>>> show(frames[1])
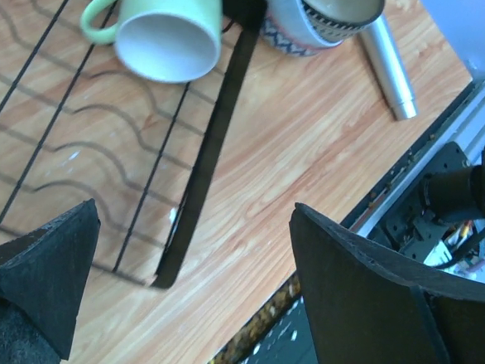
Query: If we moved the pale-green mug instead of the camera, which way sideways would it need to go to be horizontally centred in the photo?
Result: right
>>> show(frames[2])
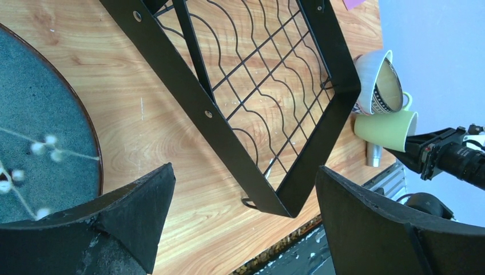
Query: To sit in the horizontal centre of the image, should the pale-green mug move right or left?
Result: left
